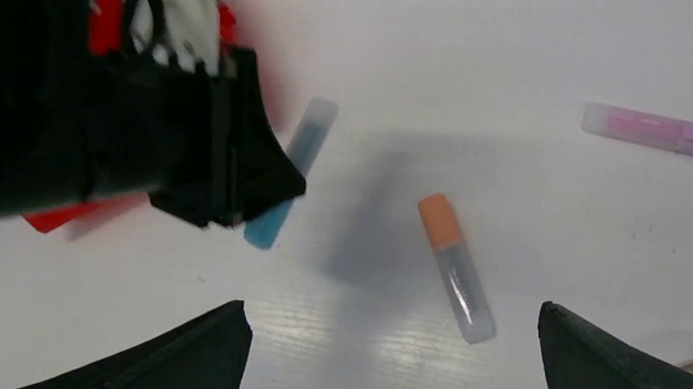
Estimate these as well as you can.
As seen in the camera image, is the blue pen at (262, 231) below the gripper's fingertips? no
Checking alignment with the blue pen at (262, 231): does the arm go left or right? left
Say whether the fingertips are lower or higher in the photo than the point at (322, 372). higher
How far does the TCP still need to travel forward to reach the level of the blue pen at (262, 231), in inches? 6.1 in
